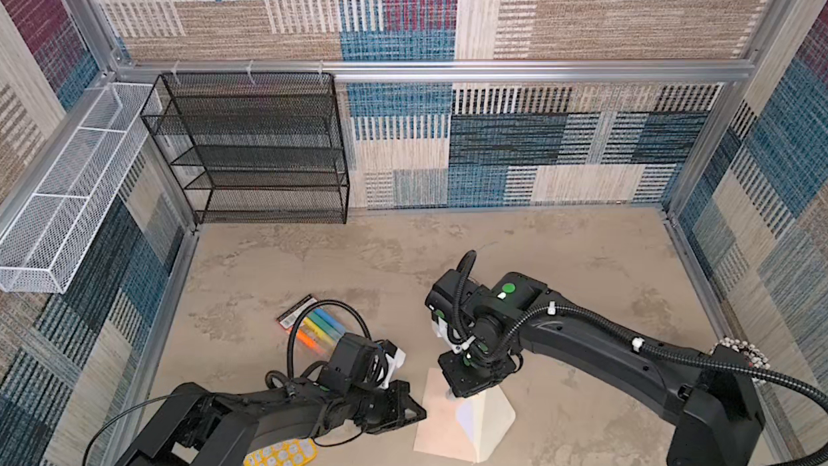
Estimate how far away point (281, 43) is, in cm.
92.7
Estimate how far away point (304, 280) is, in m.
1.117
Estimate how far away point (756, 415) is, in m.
0.501
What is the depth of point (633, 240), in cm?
118.6
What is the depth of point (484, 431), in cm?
88.8
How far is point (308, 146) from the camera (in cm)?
111.8
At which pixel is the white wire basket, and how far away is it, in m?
(40, 251), 0.711 m
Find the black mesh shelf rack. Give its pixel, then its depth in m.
(243, 147), 1.112 m
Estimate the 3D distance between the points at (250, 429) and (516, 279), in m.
0.334
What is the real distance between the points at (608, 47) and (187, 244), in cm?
103.0
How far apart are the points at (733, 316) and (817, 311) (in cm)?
22.4
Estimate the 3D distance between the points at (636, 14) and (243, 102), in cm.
76.2
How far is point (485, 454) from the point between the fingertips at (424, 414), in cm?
12.2
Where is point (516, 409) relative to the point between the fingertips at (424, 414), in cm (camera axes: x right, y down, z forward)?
16.2, -0.8, 0.1
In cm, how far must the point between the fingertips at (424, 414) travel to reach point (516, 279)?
38.4
